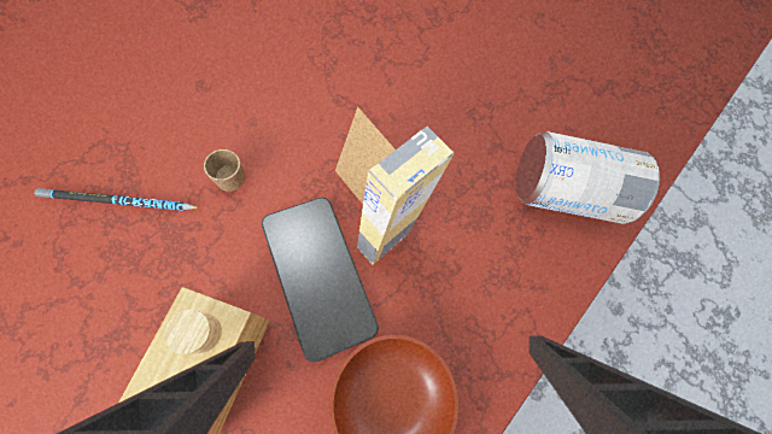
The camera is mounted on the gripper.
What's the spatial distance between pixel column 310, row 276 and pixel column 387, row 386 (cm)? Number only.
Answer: 11.8
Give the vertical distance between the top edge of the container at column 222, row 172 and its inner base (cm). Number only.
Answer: 2.7
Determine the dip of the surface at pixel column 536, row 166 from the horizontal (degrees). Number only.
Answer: 90
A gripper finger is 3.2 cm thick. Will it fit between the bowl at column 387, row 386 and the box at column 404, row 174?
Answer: yes
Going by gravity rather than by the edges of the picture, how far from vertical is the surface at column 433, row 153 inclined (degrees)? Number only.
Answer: 90
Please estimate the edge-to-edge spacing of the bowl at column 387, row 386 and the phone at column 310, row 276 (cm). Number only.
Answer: 1.0
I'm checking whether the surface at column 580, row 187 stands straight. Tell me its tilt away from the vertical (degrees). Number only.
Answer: 45
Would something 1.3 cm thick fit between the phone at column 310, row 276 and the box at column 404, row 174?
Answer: no
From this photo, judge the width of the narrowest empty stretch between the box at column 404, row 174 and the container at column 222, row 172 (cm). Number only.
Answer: 13.0
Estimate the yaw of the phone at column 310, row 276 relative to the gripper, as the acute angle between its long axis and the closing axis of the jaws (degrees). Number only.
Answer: 69
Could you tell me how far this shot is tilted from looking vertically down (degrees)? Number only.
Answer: 20
